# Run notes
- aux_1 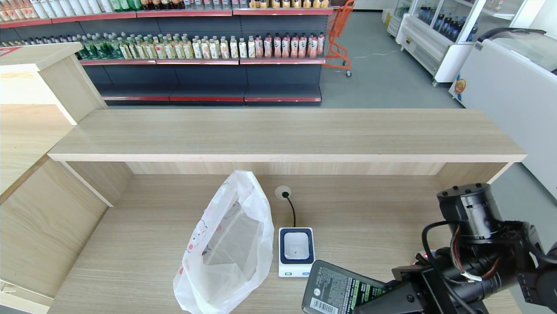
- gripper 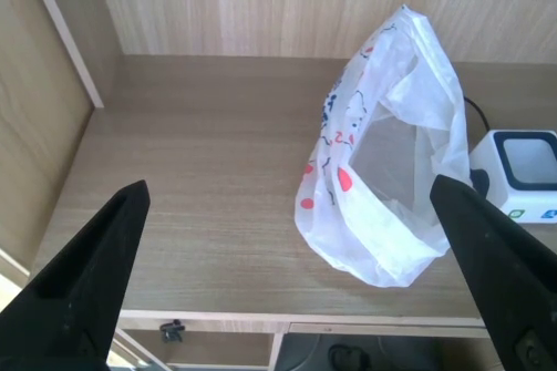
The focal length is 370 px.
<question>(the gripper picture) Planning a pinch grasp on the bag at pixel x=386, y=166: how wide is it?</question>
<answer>20.3 cm</answer>
